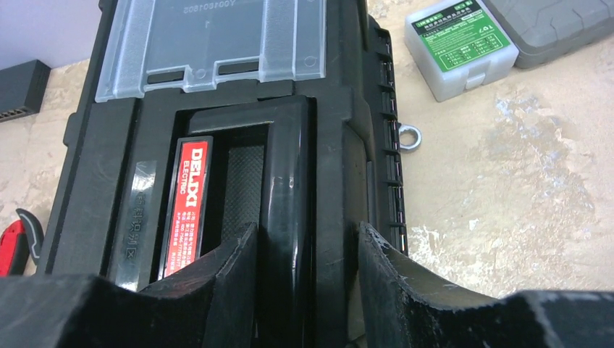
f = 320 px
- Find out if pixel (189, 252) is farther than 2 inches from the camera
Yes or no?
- Yes
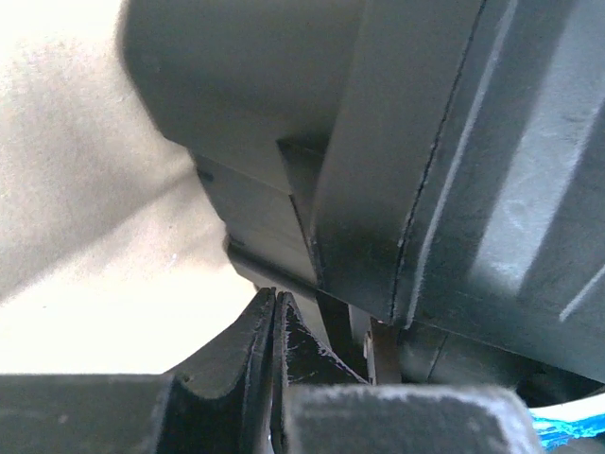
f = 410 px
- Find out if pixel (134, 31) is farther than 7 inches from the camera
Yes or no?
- No
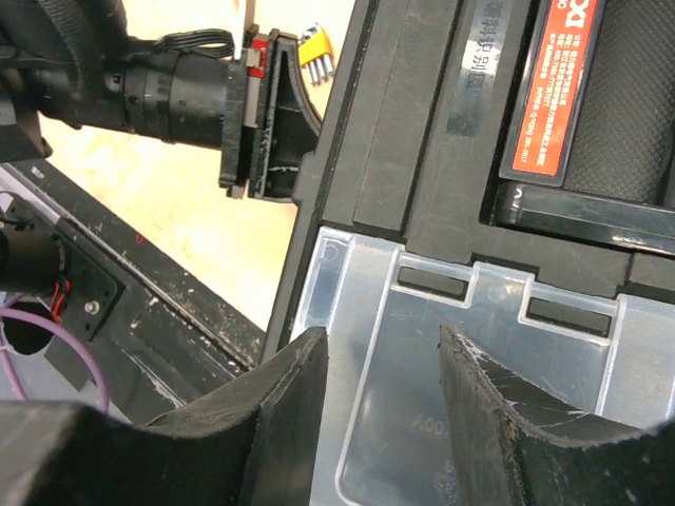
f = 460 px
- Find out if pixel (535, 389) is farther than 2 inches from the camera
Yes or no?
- Yes
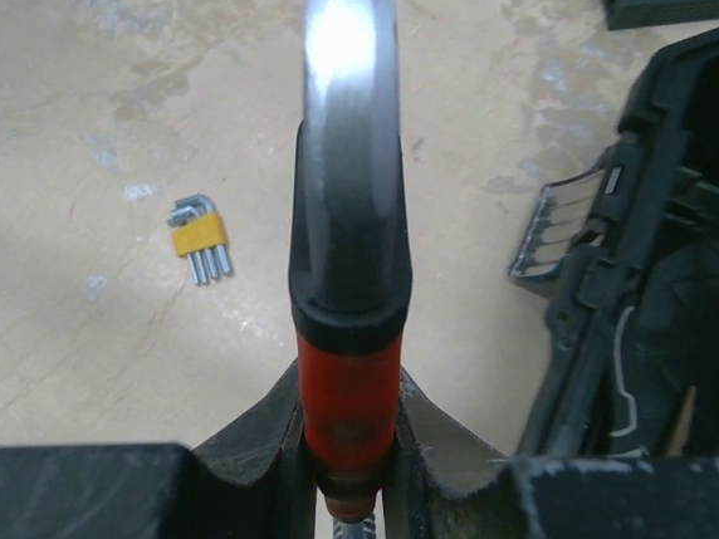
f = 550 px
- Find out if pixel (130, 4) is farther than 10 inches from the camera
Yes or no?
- Yes
